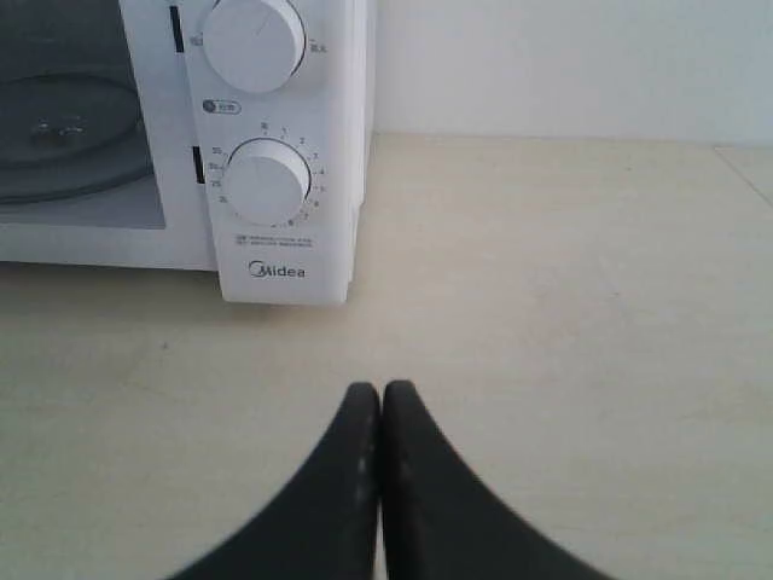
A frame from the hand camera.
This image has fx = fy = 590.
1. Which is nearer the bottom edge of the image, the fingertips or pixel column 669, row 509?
Pixel column 669, row 509
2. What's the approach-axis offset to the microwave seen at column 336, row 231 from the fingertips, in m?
About 0.230 meters
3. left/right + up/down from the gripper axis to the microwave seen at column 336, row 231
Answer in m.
Left 0.025 meters, down 0.030 meters
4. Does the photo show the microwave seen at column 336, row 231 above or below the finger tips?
Above
